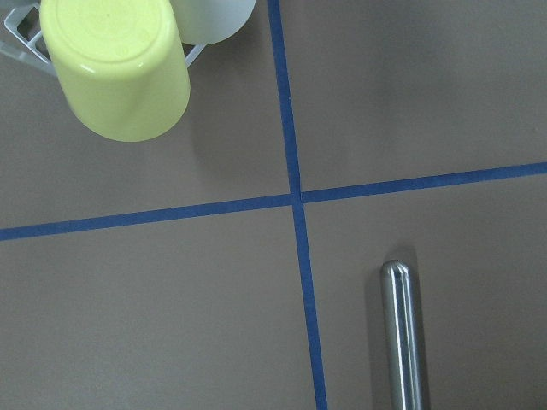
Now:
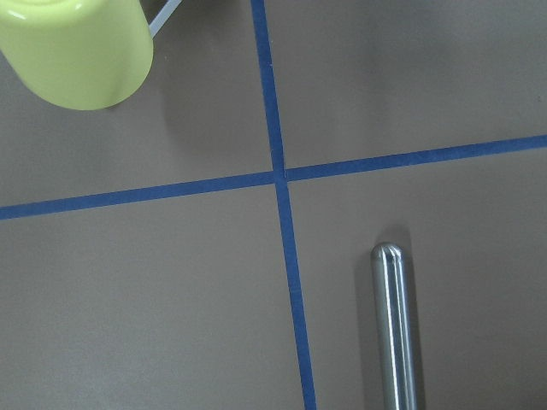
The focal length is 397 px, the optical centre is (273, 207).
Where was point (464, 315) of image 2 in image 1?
[466, 329]
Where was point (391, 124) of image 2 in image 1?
[398, 152]
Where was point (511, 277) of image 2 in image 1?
[510, 293]
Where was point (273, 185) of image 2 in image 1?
[290, 207]
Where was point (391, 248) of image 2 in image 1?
[398, 265]
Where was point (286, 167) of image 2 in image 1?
[302, 190]
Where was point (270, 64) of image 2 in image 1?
[289, 97]
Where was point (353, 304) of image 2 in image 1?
[363, 317]
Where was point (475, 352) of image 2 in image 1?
[477, 363]
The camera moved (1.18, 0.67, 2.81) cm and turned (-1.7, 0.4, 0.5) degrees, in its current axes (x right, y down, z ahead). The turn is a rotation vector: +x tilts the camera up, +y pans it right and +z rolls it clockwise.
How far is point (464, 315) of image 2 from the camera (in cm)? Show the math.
Match in image 1: (466, 329)
Lens distortion: small
Without the rotation = (466, 329) rotated by (1.7, -0.4, -0.5) degrees = (462, 314)
Shift in x = 462 - 464 = -2 px, too small to triangulate
Estimated depth: about 32.3 cm
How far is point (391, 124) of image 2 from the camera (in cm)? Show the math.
Match in image 1: (398, 152)
Lens distortion: small
Without the rotation = (398, 152) rotated by (1.7, -0.4, -0.5) degrees = (395, 139)
Shift in y = 139 - 124 = 15 px
Pixels from centre = 139 - 207 = -68 px
Depth = (focal length * move down - pixels from centre * move ahead) / shift = (397 * 0.67 - (-68) * 2.81) / 15 = (265.99 - (-191.08)) / 15 = 457.07 / 15 = 30.5 cm
